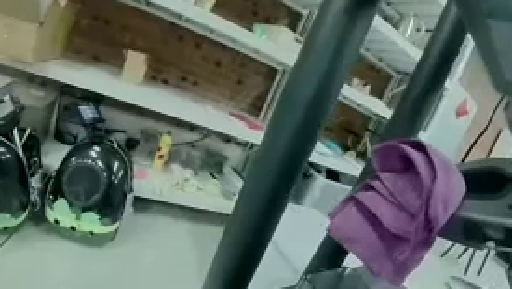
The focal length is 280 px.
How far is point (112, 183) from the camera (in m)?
0.984
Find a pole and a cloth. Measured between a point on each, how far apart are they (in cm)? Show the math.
Pole: at (328, 75), depth ≈ 23.3 cm
Cloth: at (399, 206), depth ≈ 19.7 cm
Difference across the image ≈ 11.7 cm
Depth difference = 23.3 − 19.7 = 3.6 cm
Distance = √(difference across the image² + depth difference²) = √(11.7² + 3.6²) = 12.2 cm
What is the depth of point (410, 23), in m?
1.626
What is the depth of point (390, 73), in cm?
235.3
